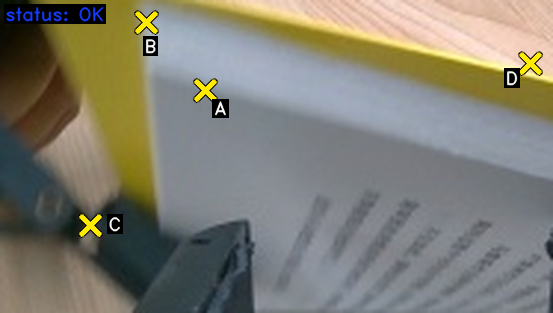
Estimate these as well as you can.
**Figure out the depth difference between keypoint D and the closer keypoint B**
7.2 inches.

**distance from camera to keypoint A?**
4.0 inches.

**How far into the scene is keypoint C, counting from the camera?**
5.5 inches.

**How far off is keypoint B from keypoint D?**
8.9 inches.

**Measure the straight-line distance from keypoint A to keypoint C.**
2.2 inches.

